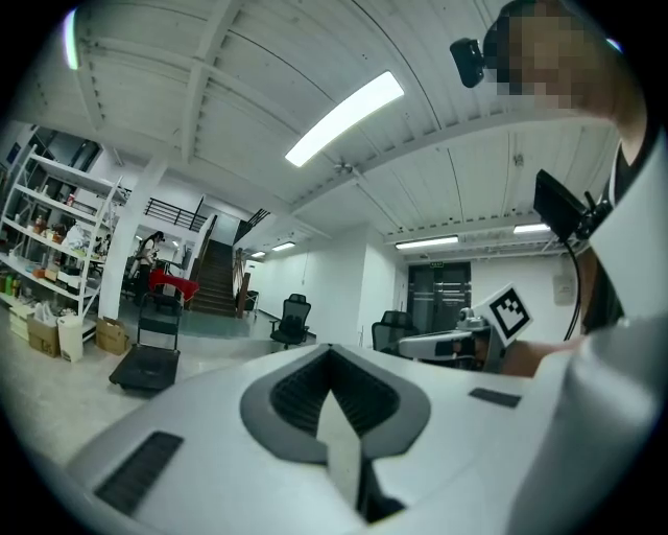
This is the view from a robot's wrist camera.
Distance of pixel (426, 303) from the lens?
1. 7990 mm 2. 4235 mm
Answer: 2
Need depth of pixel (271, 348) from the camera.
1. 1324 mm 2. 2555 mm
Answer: 2
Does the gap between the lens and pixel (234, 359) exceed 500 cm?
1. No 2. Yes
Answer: 1
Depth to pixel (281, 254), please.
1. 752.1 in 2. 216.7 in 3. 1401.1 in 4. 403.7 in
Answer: 2
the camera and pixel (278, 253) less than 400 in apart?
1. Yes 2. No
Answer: 1
